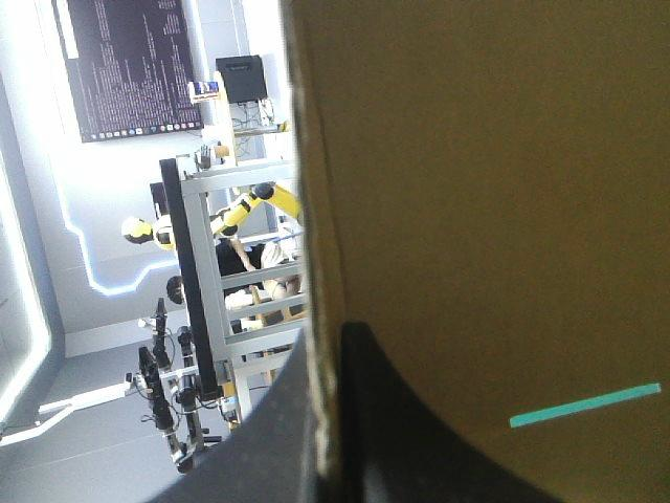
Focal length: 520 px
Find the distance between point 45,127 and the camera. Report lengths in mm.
3702 mm
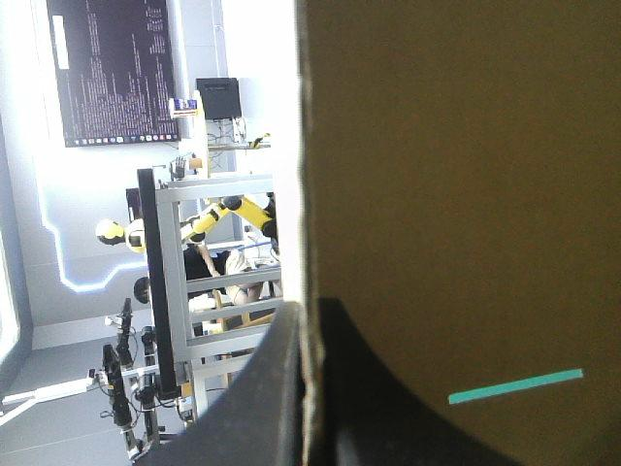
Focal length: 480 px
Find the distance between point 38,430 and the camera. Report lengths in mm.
2908 mm
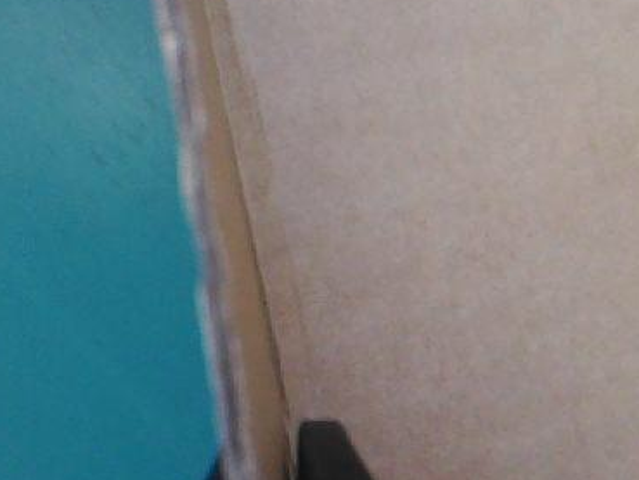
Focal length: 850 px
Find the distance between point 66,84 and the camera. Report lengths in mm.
296 mm
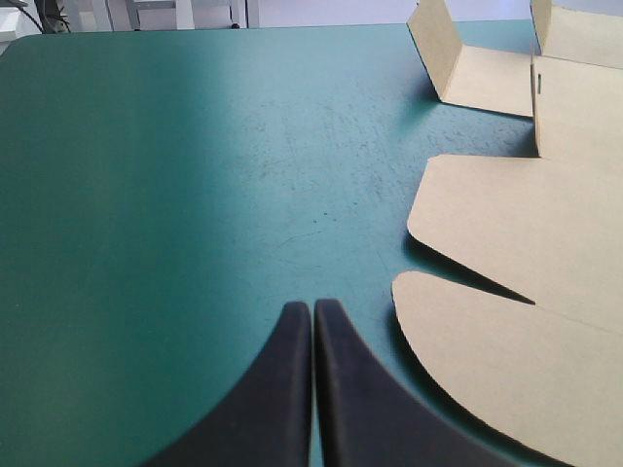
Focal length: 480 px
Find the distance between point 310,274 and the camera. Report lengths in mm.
360 mm
